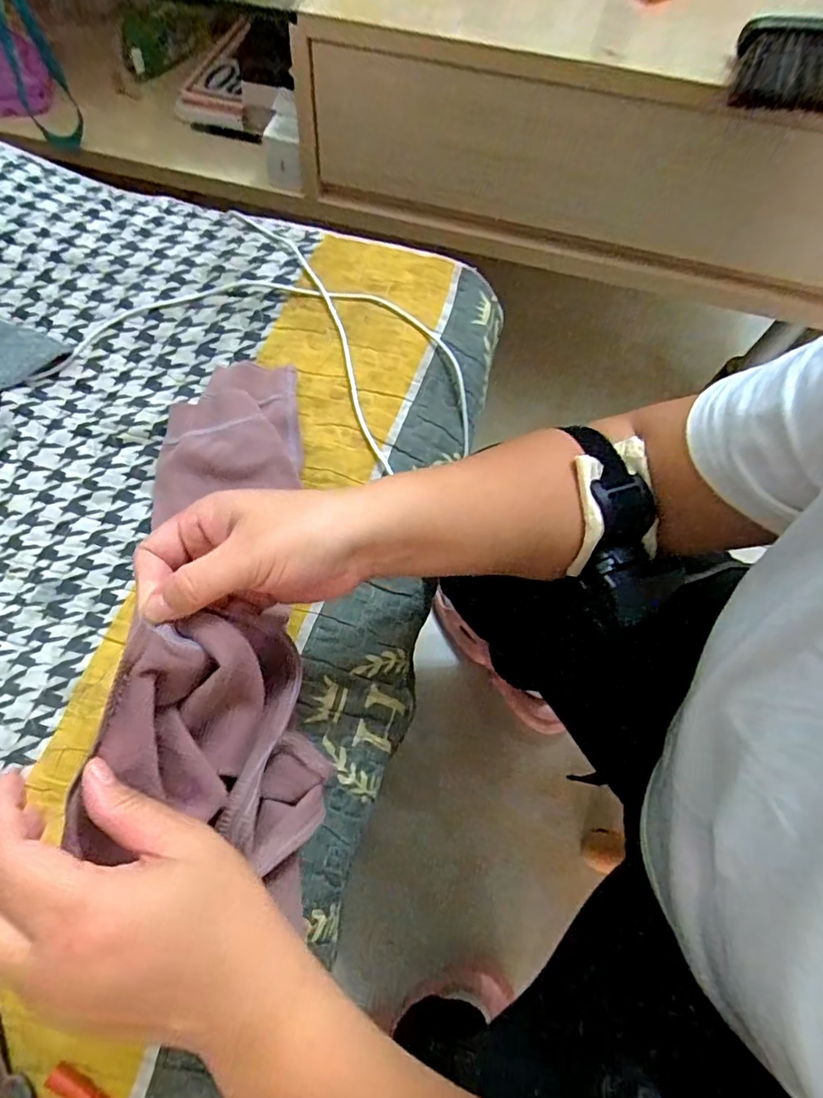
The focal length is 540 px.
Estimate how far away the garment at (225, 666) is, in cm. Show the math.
Opposite edges: (225, 366), (125, 864)
True size ≈ 32.1 cm
Size in pixels = √((225 − 125)² + (864 − 366)²) = 508 px
Distance from the camera = focal length × true size / size in pixels = 540 × 32.1 / 508 = 34.1 cm
